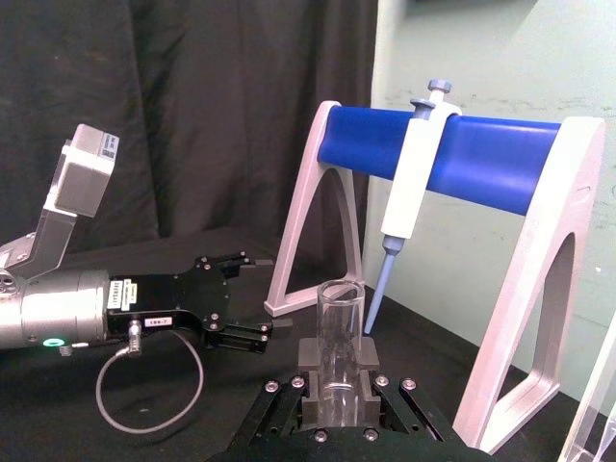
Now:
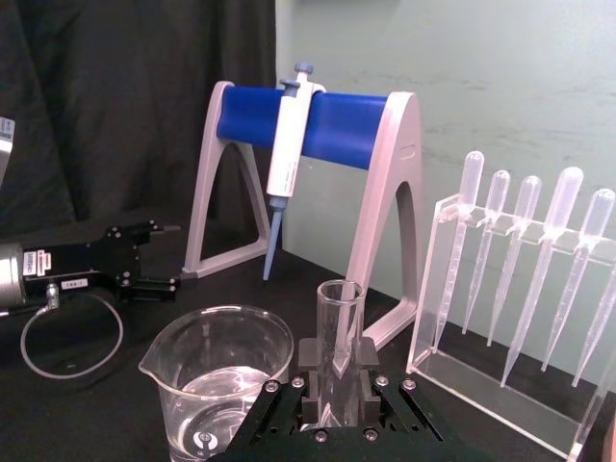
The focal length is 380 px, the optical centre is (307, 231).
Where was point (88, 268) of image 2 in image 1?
[174, 304]
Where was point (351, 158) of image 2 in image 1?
[495, 197]
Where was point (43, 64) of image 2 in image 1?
[147, 82]
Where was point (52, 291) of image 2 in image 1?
[135, 329]
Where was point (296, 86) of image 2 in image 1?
[431, 106]
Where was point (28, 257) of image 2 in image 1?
[114, 287]
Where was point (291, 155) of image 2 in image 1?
[415, 188]
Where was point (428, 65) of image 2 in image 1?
[558, 88]
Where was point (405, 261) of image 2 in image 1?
[545, 328]
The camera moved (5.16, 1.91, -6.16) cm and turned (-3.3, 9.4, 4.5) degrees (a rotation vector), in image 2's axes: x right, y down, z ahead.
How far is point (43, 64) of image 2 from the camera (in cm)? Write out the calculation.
Match in image 1: (147, 82)
Lens distortion: small
With the camera's turn undone = (147, 82) rotated by (3.3, -9.4, -4.5) degrees = (48, 58)
Shift in y = 58 − 64 = -6 px, too small to triangulate
Estimated depth ≈ 62.1 cm
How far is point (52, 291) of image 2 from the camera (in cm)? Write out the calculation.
Match in image 1: (135, 329)
Lens distortion: small
With the camera's turn undone = (135, 329) rotated by (3.3, -9.4, -4.5) degrees = (65, 331)
Shift in y = 331 − 291 = 40 px
Pixels from centre = 331 − 231 = 100 px
Depth = (focal length × move down − pixels from centre × move ahead) ÷ shift = (380 × 1.91 − 100 × (-6.16)) ÷ 40 = (725.8 − (-616)) ÷ 40 = 1341.8 ÷ 40 = 33.5 cm
